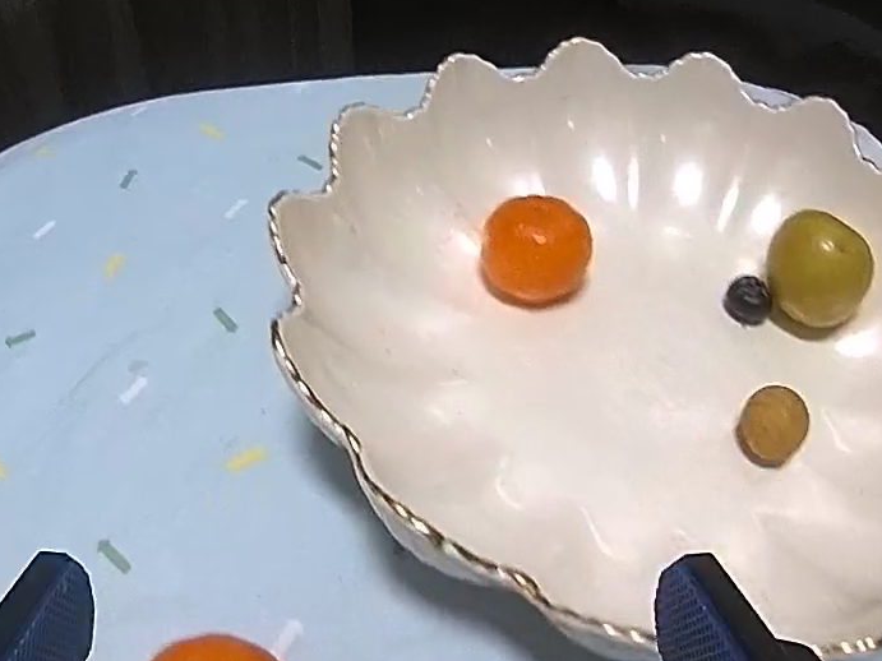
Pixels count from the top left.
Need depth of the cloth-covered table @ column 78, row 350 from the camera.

31 cm

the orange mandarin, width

4 cm

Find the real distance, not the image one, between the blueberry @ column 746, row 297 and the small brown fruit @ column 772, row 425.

7 cm

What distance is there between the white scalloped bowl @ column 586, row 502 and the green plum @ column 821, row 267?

14 cm

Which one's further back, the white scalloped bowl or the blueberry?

the blueberry

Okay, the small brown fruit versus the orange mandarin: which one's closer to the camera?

the small brown fruit

